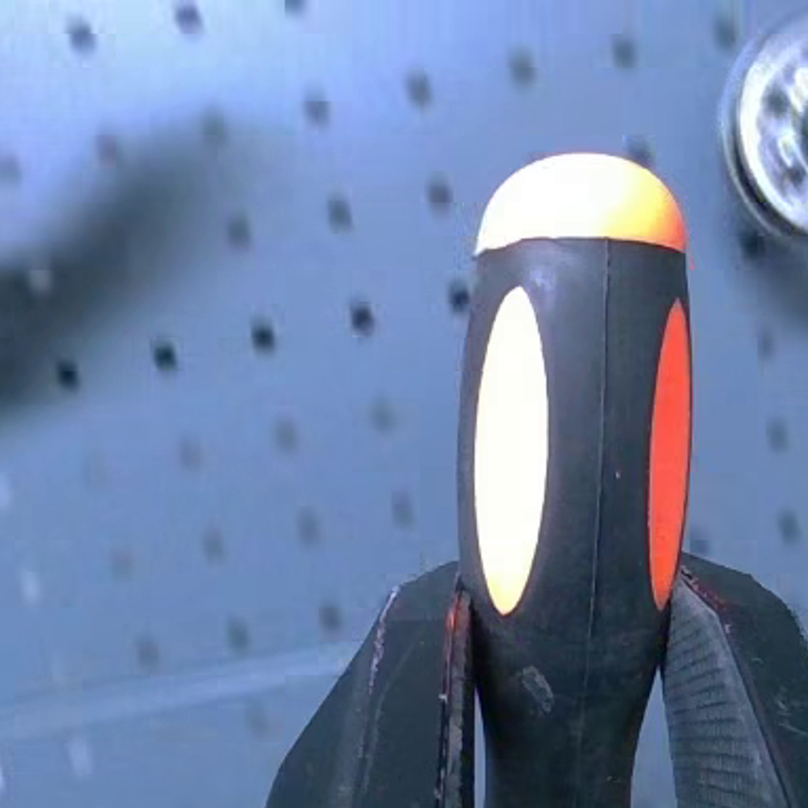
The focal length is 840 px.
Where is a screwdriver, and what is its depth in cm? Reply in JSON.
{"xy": [574, 399], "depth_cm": 7.9}
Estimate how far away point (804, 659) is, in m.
0.075
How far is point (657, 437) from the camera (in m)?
0.081
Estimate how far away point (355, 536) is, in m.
0.224
